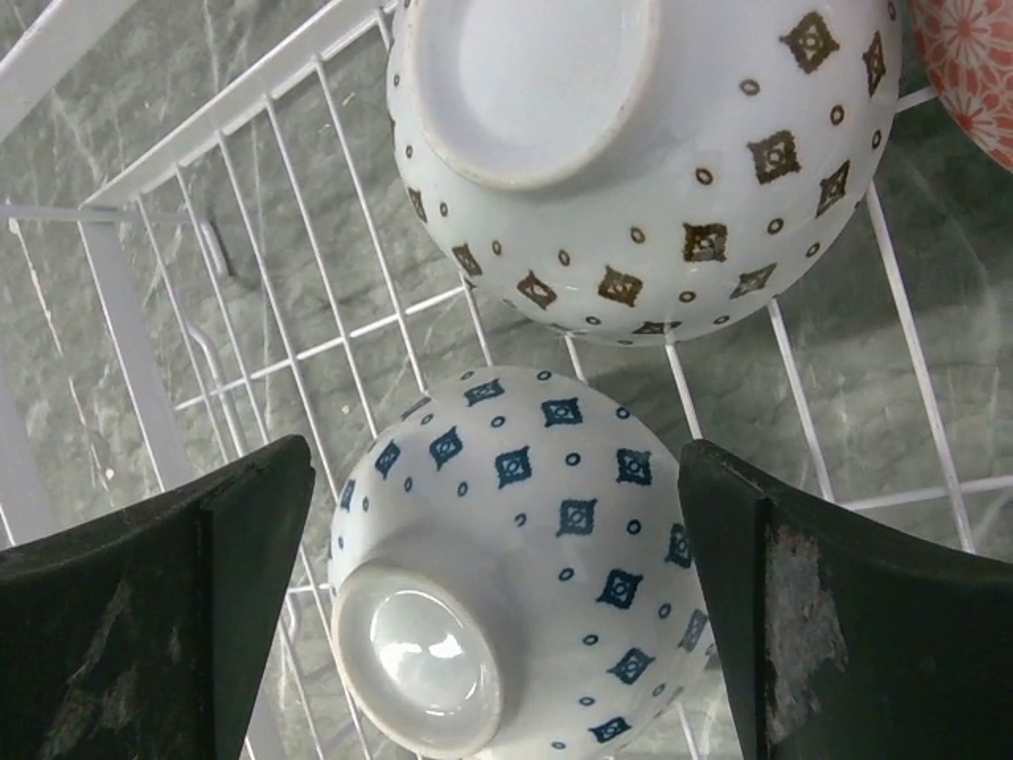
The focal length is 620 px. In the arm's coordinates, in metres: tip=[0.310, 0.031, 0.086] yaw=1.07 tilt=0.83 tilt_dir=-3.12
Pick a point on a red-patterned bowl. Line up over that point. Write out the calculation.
Red-patterned bowl: pixel (966, 35)
Where the gripper would land: (505, 445)
Offset right in the picture ~ 0.084 m
Offset up in the picture ~ 0.084 m
Picture right, in the arm's axes = (cos(yaw), sin(yaw)) = (cos(1.07), sin(1.07)) = (0.480, 0.877)
Picture up, in the arm's axes = (-sin(yaw), cos(yaw)) = (-0.877, 0.480)
Move = offset right * picture right + offset up * picture up = 0.084 * (0.480, 0.877) + 0.084 * (-0.877, 0.480) = (-0.033, 0.114) m
Goal = tip + move = (0.310, 0.031) + (-0.033, 0.114) = (0.277, 0.145) m
Length of the move = sqrt((-0.033)**2 + 0.114**2) = 0.119 m
Lined up before the move (within 0.02 m)? 0.119 >= 0.02, so no
